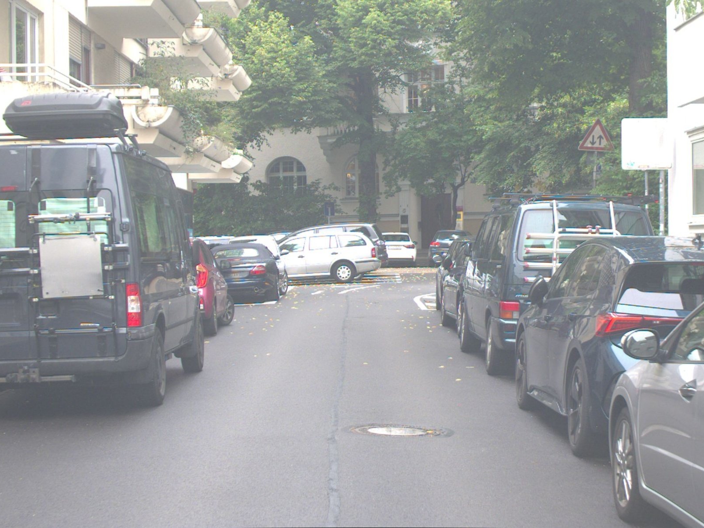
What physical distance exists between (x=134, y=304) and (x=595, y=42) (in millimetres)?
22758

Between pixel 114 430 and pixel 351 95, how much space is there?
50.4m

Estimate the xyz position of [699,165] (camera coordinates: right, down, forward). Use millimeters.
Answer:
(5602, -1580, 24237)

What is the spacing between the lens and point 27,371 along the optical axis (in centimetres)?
1263

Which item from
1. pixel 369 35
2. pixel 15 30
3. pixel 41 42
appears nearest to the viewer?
pixel 15 30

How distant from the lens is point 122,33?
109ft

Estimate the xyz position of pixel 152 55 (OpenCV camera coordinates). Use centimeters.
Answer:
(-496, -515, 3745)

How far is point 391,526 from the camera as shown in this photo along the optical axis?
311 inches

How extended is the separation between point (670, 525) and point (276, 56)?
49.5 meters

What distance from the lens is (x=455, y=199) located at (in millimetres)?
62163

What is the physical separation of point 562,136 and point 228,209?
61.2ft

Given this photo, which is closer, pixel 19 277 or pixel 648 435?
pixel 648 435

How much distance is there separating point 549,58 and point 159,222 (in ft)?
72.3

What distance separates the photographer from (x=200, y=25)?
35421mm

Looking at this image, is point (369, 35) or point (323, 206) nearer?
point (369, 35)

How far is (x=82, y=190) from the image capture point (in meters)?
12.8

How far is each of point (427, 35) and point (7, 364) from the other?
150ft

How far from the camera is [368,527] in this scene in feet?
25.9

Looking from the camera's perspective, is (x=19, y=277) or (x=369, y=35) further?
(x=369, y=35)

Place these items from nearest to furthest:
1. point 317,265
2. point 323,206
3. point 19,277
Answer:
point 19,277 → point 317,265 → point 323,206

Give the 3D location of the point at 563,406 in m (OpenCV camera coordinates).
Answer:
(1.62, 1.09, 11.55)

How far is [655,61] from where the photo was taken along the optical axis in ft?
109

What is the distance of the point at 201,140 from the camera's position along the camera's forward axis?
103 ft
